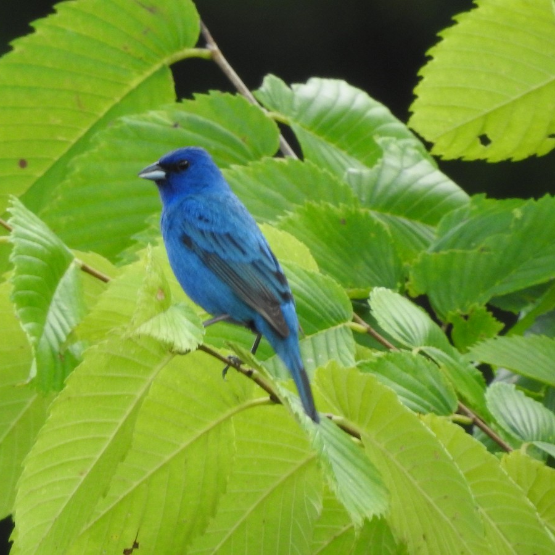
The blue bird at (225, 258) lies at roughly seventy-two centimetres from the camera.
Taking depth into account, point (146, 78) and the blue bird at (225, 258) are nine centimetres apart.
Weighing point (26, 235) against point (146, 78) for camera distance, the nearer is point (26, 235).
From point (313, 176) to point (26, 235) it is fifteen centimetres.
